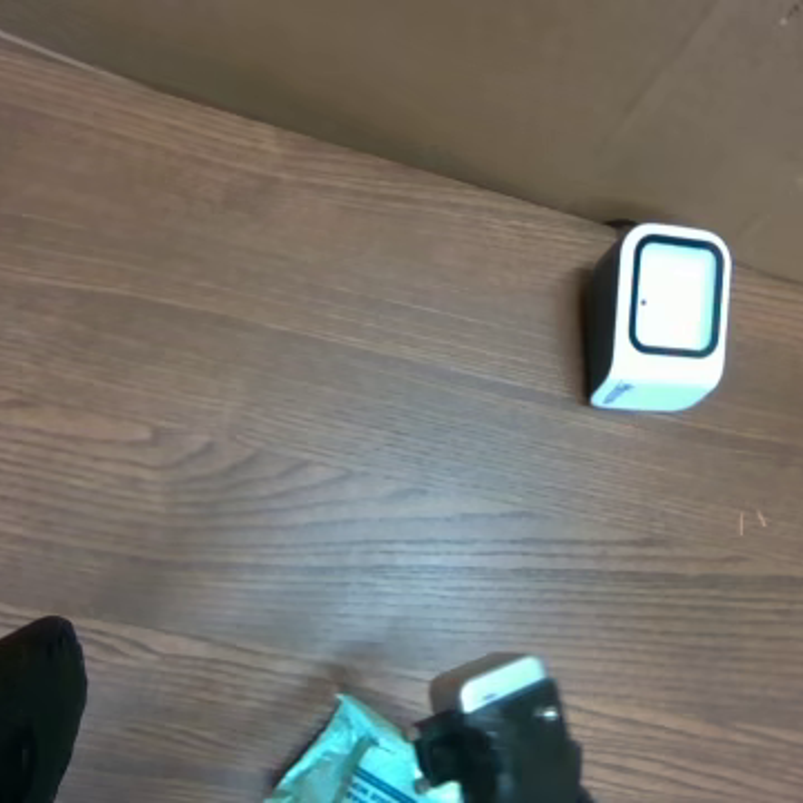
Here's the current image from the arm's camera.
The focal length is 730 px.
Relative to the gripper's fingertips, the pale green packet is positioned 0.062 m left, 0.316 m down and 0.223 m forward.
